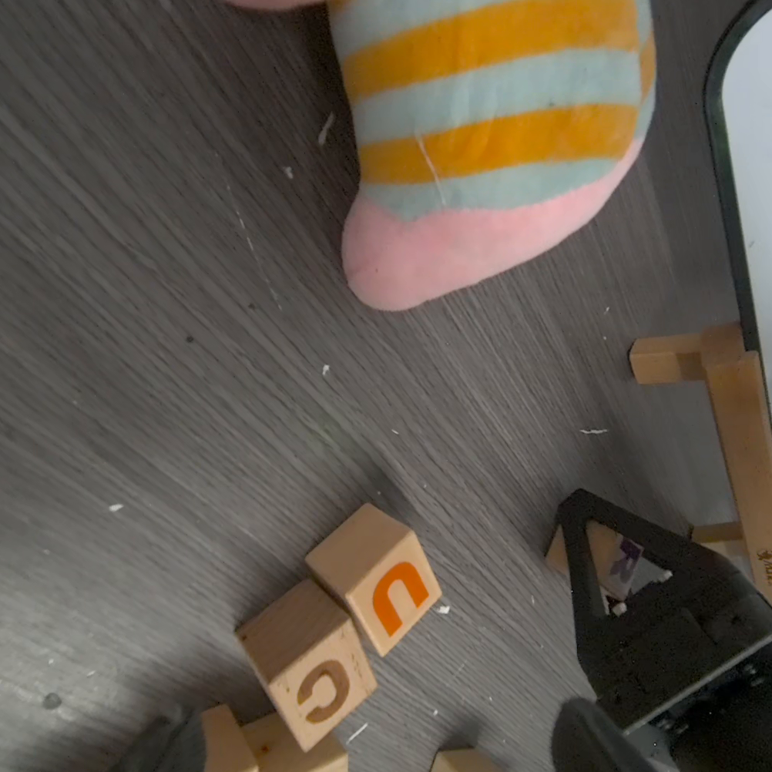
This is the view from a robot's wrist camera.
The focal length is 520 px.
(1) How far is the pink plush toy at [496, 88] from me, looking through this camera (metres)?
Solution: 0.105 metres
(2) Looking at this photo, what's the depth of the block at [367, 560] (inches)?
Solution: 6.4 inches
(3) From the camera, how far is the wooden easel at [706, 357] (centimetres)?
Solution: 22.8 centimetres
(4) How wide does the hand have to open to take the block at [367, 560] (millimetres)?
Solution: 39 millimetres
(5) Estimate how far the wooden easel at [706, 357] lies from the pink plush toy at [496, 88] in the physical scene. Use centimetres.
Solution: 17.7 centimetres
